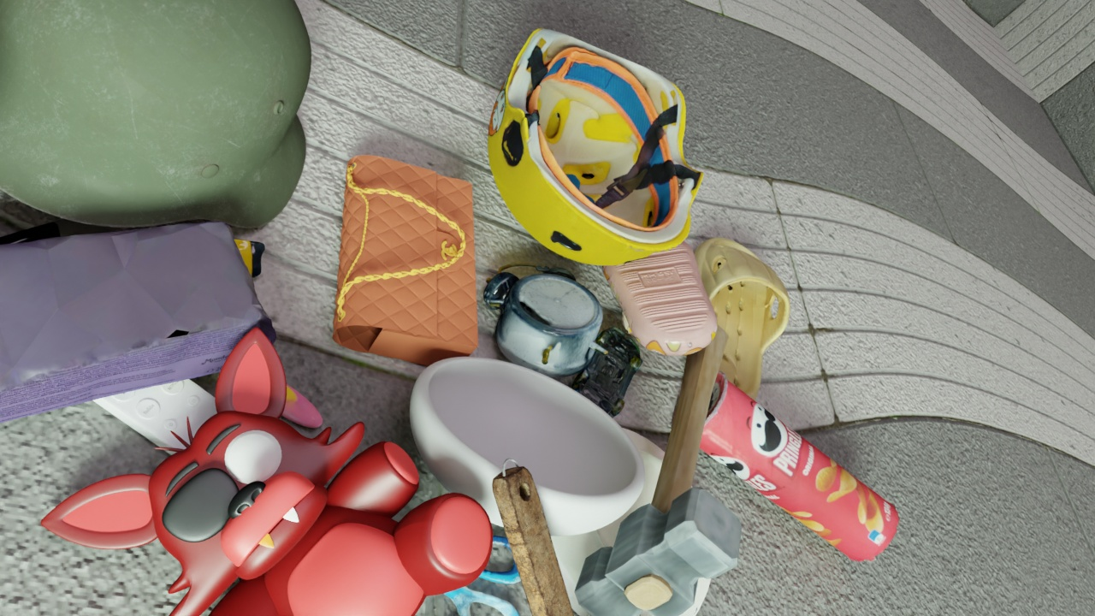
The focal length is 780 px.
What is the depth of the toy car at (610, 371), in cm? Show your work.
Opposite edges: (631, 335), (593, 402)
True size parallel to the image plane ≈ 6.9 cm
Apparent size = sqrt((631 - 593)^2 + (402 - 335)^2) = 77 px
Depth = focal length * true size / apparent size = 780 * 6.9 / 77 = 69.9 cm
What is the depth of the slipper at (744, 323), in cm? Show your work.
Opposite edges: (720, 237), (755, 398)
True size parallel to the image plane ≈ 17.8 cm
Apparent size = sqrt((755 - 720)^2 + (398 - 237)^2) = 165 px
Depth = focal length * true size / apparent size = 780 * 17.8 / 165 = 84.1 cm
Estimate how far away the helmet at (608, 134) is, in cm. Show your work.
Opposite edges: (590, 44), (590, 265)
True size parallel to the image plane ≈ 21.4 cm
Apparent size = 265 - 44 = 221 px
Depth = focal length * true size / apparent size = 780 * 21.4 / 221 = 75.5 cm
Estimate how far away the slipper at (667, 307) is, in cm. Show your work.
Opposite edges: (649, 255), (685, 355)
True size parallel to the image plane ≈ 10.4 cm
Apparent size = sqrt((685 - 649)^2 + (355 - 255)^2) = 106 px
Depth = focal length * true size / apparent size = 780 * 10.4 / 106 = 76.5 cm
